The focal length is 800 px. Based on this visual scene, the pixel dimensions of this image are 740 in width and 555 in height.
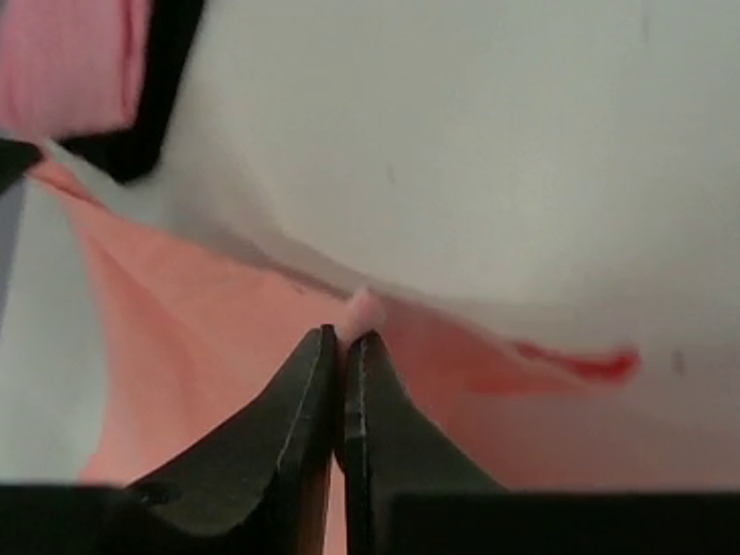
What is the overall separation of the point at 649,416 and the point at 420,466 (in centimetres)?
31.6

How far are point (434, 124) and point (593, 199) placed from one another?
0.377ft

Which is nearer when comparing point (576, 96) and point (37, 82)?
point (576, 96)

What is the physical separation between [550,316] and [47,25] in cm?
54.1

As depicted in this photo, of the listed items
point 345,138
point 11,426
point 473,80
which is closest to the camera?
point 473,80

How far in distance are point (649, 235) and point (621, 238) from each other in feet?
0.047

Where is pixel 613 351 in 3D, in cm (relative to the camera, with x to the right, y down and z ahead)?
(11.8, 3.6, 38.5)

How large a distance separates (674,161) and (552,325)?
0.332ft

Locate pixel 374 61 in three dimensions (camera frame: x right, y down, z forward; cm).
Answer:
(0.3, -13.8, 50.5)

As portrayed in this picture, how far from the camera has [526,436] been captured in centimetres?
41.1

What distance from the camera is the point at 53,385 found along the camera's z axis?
0.775 meters

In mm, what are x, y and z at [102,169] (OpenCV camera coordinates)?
(-233, -95, 692)

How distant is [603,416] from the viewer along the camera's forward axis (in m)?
0.386

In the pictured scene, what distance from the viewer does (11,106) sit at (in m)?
0.730

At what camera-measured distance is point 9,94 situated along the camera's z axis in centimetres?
72.9

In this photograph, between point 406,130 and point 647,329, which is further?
point 406,130

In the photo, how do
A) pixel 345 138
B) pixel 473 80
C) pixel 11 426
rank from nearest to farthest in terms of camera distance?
1. pixel 473 80
2. pixel 345 138
3. pixel 11 426

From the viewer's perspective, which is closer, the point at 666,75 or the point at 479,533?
the point at 479,533

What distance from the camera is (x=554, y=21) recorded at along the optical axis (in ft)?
1.367

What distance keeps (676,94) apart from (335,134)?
0.228 m

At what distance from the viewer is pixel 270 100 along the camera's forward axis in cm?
57.2

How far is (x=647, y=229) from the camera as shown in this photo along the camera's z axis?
376 mm

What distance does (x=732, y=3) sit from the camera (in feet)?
1.160
